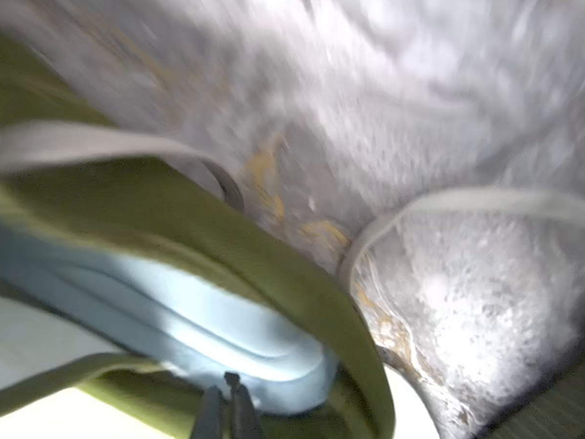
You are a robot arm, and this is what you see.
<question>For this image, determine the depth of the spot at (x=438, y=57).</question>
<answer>15.4 cm</answer>
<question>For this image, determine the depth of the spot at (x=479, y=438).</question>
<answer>17.5 cm</answer>
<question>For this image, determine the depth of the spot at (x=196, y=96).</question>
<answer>14.0 cm</answer>
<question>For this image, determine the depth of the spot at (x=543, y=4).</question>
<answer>15.9 cm</answer>
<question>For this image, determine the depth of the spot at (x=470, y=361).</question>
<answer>17.0 cm</answer>
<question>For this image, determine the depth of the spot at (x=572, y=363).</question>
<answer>17.7 cm</answer>
